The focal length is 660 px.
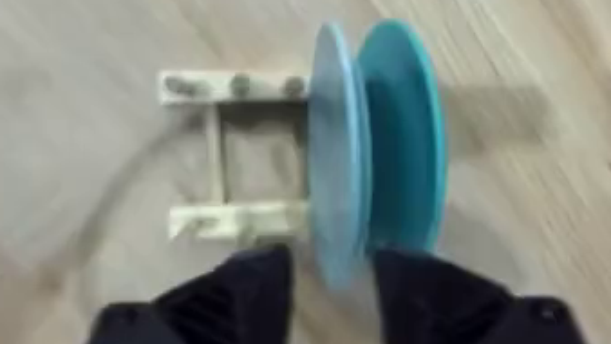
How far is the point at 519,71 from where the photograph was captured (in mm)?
354

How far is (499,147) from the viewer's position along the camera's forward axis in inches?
14.07

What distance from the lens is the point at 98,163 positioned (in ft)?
1.121

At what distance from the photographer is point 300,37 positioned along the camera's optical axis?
34.3 cm

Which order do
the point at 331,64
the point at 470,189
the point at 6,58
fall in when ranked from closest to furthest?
the point at 331,64 → the point at 6,58 → the point at 470,189

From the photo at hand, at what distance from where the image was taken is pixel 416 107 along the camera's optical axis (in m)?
0.250

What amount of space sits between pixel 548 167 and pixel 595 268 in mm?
66

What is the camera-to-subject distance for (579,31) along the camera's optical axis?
1.163ft

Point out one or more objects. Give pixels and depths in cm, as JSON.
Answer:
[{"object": "single dish rack", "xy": [228, 154], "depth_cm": 34.5}]

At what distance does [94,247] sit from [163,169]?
0.054m

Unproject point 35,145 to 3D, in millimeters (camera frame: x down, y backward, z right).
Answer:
(-13, -339, -135)

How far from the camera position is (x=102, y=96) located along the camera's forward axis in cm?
33.9

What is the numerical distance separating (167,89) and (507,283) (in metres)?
0.211

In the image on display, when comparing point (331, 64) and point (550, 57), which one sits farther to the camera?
point (550, 57)

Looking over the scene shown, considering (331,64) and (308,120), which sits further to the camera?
(308,120)

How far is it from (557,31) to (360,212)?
0.187 m

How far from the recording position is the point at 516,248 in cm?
36.4

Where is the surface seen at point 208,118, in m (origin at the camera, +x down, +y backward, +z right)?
(-0.026, -0.335, -0.048)
